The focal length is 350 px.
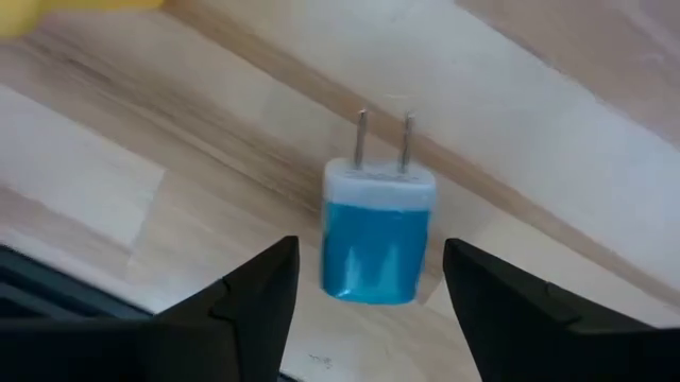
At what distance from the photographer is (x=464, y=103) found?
0.11 metres

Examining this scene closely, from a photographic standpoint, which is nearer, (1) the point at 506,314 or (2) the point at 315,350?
(1) the point at 506,314

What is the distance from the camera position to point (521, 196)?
0.12 m

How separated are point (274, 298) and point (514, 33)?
0.10 meters

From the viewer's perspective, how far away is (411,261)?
0.318 ft

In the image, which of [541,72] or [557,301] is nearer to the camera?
[557,301]

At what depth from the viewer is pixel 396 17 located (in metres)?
0.10

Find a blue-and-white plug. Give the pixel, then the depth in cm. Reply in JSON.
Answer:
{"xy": [377, 233], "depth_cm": 9.3}

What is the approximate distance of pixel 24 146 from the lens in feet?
0.37

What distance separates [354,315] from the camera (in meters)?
0.13

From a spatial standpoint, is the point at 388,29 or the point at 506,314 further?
the point at 388,29

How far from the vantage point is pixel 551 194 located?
0.377 feet

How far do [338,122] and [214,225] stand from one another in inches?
2.18

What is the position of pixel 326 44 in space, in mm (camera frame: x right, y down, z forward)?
(-4, -44, 102)

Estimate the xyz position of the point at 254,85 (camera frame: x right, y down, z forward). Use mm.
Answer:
(-26, -33, 105)

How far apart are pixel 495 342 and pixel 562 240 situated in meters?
0.06

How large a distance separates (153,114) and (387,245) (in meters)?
0.08

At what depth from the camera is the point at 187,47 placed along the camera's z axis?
0.336ft
